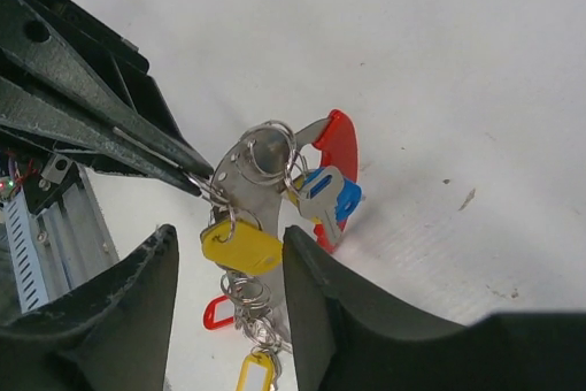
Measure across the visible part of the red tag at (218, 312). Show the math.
True size ≈ 2.1 cm
Opposite edges: (218, 297), (218, 328)
Size in the image = 328 − 297 = 31 px
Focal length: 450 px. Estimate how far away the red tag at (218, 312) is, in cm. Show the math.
Depth = focal length × true size / size in the image = 450 × 2.1 / 31 = 30.5 cm
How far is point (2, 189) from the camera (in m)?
0.526
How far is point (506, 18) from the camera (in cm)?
28.6
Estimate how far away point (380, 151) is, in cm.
29.8
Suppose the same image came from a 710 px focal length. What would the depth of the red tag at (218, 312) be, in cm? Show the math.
Depth = focal length × true size / size in the image = 710 × 2.1 / 31 = 48.1 cm
